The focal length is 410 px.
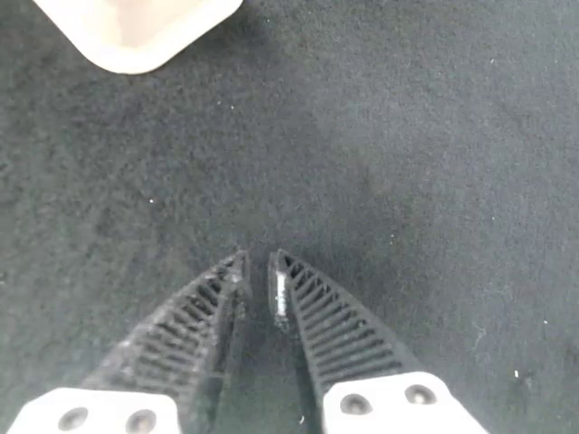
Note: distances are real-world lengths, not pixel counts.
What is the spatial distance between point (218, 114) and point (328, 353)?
3.96 inches

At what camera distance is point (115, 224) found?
0.454 feet

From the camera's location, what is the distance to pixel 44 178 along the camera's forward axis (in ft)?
0.44

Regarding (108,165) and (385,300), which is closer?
(108,165)

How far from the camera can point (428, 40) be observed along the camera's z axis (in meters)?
0.20

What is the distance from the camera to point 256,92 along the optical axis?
0.16 m

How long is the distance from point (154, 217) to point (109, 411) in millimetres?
80

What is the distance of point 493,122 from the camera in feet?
0.68

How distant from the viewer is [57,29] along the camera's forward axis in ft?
0.47

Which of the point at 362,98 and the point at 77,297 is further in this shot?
the point at 362,98

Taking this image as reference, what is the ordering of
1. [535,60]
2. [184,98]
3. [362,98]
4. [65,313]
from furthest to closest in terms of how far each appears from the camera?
1. [535,60]
2. [362,98]
3. [184,98]
4. [65,313]

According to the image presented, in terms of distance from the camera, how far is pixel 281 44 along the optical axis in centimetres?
17.1

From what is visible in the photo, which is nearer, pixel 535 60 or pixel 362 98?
pixel 362 98

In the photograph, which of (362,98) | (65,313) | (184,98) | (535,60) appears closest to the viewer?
(65,313)

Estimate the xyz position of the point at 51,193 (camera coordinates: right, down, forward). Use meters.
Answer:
(-0.075, -0.005, 0.133)

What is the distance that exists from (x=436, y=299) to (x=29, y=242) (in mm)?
157

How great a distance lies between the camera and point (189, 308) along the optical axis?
103 millimetres

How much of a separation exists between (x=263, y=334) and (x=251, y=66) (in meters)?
0.10

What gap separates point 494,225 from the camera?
197mm

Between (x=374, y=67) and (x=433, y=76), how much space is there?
3.3cm

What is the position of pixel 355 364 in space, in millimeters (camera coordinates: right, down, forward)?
(15, 33, 89)

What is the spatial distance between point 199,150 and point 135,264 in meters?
0.05

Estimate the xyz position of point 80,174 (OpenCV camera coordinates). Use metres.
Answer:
(-0.068, -0.012, 0.137)
